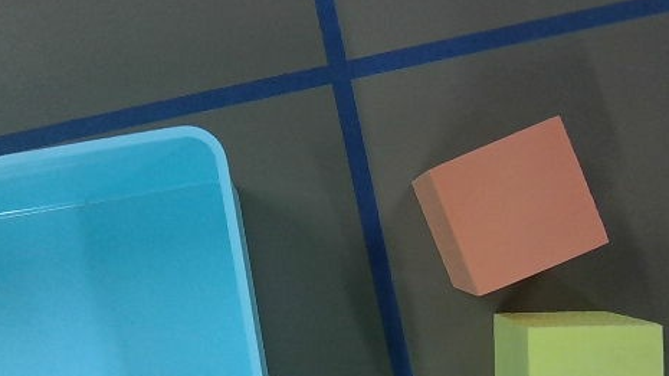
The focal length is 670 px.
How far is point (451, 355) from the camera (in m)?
0.361
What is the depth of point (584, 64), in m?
0.353
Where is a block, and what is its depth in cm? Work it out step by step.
Position in the image: (508, 208)
Edge pixels: (483, 146), (535, 272)
Apparent size = sqrt((535 - 483)^2 + (272 - 146)^2) = 136 px
Real size: about 6.1 cm
Distance from the camera = focal length * real size / apparent size = 670 * 6.1 / 136 = 30.1 cm
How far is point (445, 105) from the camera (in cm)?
35.5
